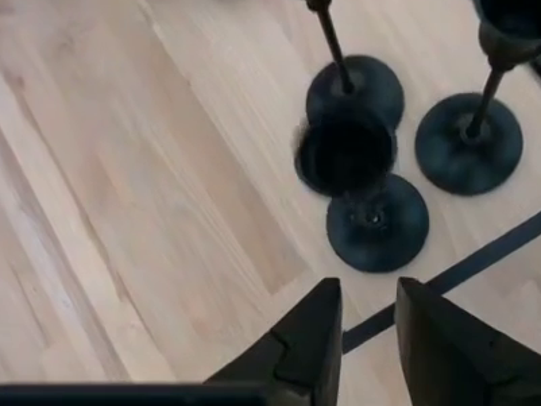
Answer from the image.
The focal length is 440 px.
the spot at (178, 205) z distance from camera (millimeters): 510
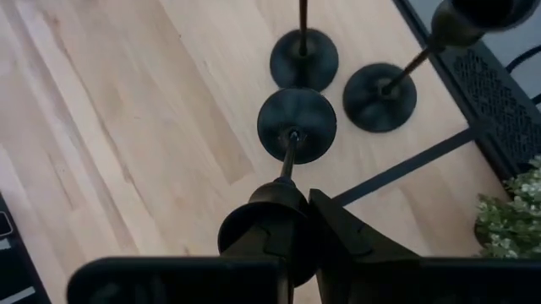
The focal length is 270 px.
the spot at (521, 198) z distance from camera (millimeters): 262
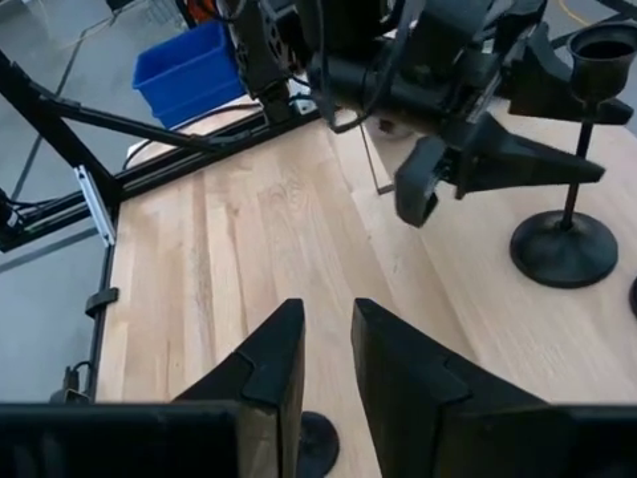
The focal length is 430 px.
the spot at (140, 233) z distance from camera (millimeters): 753
